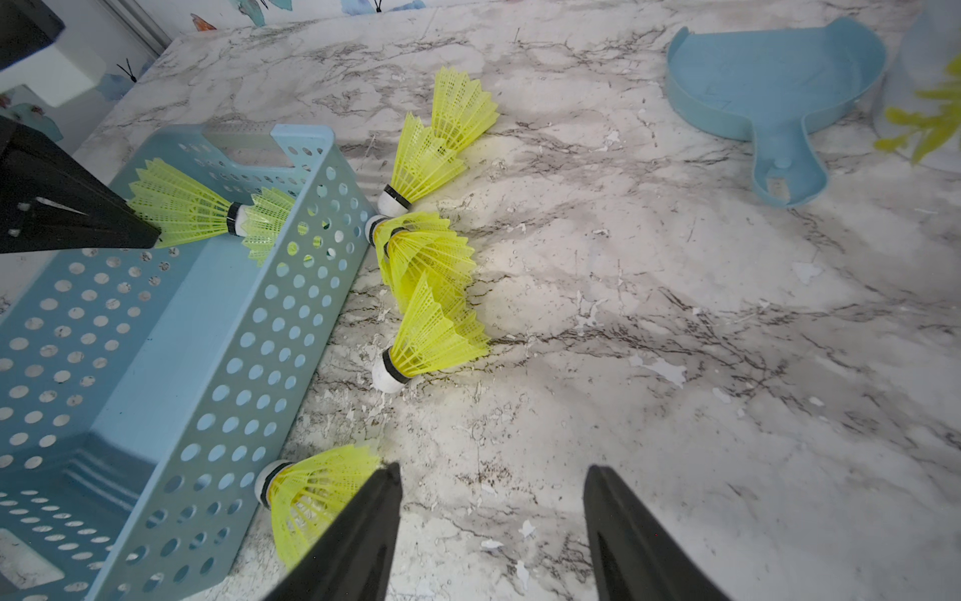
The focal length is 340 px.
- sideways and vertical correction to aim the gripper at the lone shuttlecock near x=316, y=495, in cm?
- left: 9.5 cm and down: 8.9 cm
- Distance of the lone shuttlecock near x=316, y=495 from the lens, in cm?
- 18.9 cm
